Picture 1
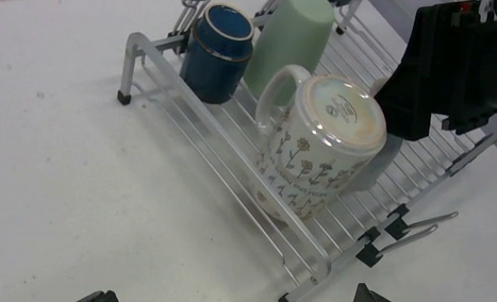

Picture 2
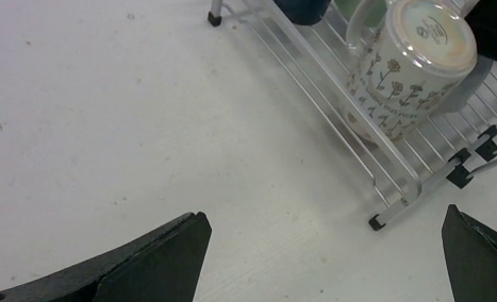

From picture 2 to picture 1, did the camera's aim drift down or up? up
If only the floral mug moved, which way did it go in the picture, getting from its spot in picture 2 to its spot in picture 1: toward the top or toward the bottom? toward the bottom
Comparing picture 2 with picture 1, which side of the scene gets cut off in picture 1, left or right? left
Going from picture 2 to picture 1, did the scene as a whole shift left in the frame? yes
